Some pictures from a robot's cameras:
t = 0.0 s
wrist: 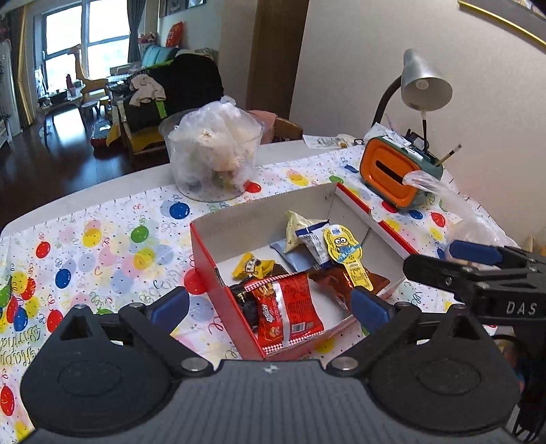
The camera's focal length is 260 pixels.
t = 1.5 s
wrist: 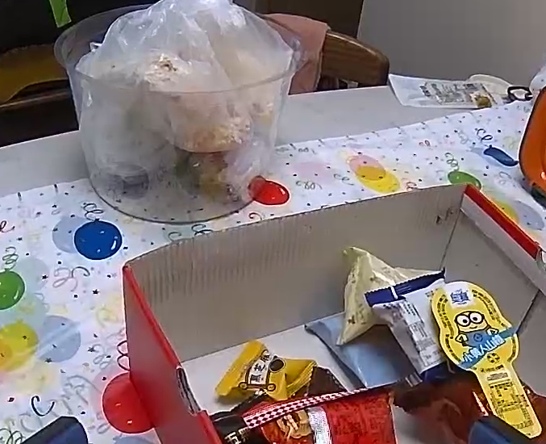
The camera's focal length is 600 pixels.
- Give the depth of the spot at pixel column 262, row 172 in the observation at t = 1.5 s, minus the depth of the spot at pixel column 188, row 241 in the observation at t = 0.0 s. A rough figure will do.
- 14 cm.
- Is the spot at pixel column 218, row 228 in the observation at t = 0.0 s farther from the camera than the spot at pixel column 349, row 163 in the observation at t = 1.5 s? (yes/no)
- No.
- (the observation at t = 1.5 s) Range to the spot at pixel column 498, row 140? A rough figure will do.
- About 75 cm.
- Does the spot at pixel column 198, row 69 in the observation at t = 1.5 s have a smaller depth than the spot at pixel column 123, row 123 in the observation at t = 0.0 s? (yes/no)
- Yes.
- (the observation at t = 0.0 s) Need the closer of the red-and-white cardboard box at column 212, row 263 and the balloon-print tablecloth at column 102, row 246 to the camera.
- The red-and-white cardboard box.
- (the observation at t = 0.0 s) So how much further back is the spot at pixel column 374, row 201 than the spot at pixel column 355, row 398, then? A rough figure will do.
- About 57 cm.
